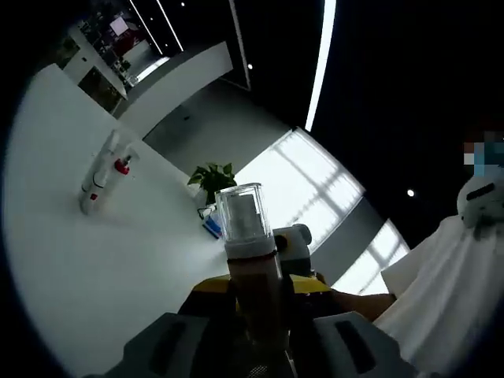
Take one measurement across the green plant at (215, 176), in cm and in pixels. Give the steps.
Real span ~ 28.0 cm
Edge pixels: (201, 188), (231, 164)
Span in pixels = sqrt((231 - 201)**2 + (188 - 164)**2) = 38 px
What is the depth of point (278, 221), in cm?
261.6
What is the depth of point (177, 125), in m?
2.912
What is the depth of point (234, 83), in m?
3.047
